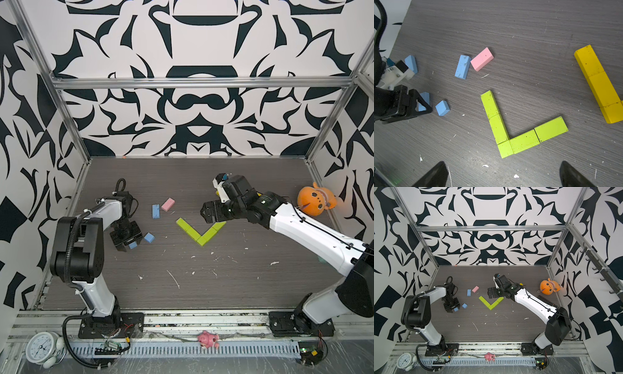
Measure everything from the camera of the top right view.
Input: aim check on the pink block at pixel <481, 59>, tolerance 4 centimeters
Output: Nope
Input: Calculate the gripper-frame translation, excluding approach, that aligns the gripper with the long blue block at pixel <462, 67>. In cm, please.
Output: Needs 12.5 centimeters left and 1.7 centimeters up to point at the long blue block at pixel <462, 67>.
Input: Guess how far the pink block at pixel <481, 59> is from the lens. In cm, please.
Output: I'd estimate 31.4 centimeters.
